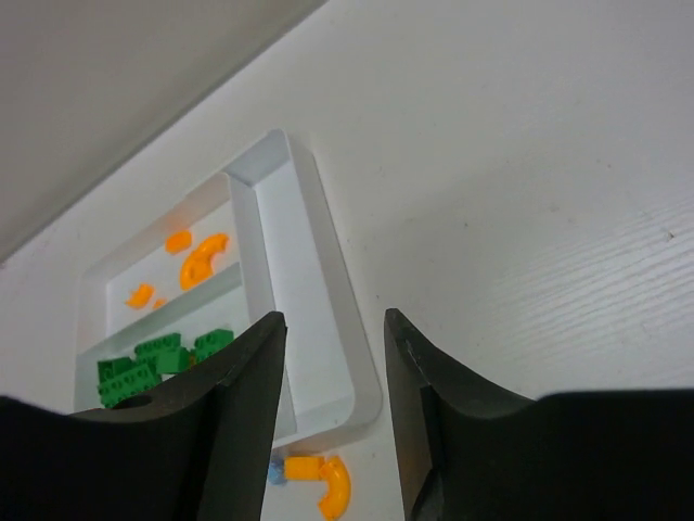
> Which is the closer one to the gripper tips, the curved orange lego near [196, 268] or the white tray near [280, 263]?
The white tray
